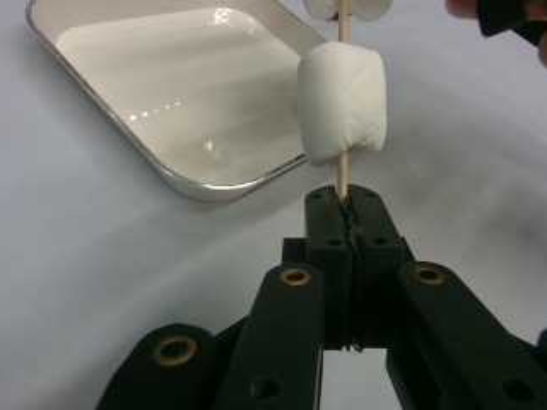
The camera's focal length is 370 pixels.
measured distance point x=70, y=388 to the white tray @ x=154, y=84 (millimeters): 147
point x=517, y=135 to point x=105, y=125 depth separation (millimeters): 99
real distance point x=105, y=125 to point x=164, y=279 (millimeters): 83
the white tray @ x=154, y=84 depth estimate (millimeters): 202
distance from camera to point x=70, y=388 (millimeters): 116
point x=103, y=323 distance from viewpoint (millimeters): 129
